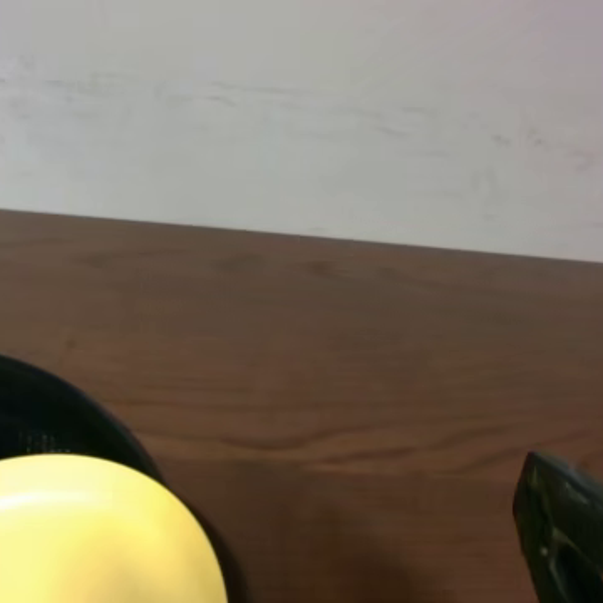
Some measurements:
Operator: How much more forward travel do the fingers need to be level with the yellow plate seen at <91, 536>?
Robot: 11.2 cm
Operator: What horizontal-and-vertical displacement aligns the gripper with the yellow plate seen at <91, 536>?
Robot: left by 7.1 cm, down by 13.6 cm
